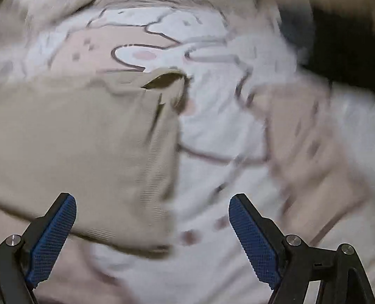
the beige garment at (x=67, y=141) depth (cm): 30.1
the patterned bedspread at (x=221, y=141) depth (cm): 31.3
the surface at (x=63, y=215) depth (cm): 8.5
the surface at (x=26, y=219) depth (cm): 22.6
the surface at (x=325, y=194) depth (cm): 26.0
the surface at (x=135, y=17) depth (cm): 57.9
